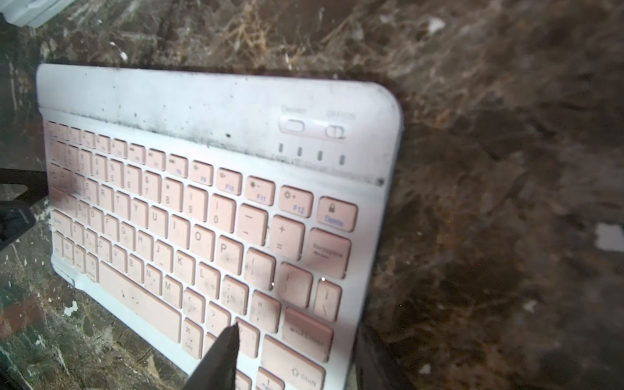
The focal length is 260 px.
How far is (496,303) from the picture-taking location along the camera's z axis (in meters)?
0.08

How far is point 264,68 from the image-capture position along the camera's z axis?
99 mm

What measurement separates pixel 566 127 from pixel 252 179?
0.302 ft

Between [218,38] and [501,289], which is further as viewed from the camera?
[218,38]

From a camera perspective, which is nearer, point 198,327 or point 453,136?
point 453,136

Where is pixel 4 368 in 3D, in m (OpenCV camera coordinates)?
(-0.410, 0.214, 0.312)

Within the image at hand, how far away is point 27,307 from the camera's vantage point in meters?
0.25

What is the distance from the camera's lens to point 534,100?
69 mm

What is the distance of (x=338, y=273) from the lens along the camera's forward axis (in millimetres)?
90

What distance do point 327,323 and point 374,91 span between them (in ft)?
0.25

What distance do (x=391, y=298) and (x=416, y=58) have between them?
7.2 centimetres

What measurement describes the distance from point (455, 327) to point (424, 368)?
0.71 inches

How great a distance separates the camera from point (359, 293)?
0.09 m

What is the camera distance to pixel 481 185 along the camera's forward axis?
0.249ft

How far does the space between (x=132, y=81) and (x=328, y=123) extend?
0.11 meters

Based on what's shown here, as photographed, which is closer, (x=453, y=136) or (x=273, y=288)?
(x=453, y=136)

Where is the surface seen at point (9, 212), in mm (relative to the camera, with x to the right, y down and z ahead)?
(-174, 9, 134)

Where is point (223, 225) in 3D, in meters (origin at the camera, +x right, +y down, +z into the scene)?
(-0.038, 0.012, 0.107)

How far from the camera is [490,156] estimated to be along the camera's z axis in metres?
0.07

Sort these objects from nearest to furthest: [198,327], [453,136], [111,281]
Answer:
[453,136] → [198,327] → [111,281]

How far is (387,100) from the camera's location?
79 millimetres

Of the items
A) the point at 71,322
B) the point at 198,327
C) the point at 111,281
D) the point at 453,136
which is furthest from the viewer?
the point at 71,322

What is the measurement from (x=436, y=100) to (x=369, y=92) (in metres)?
0.02
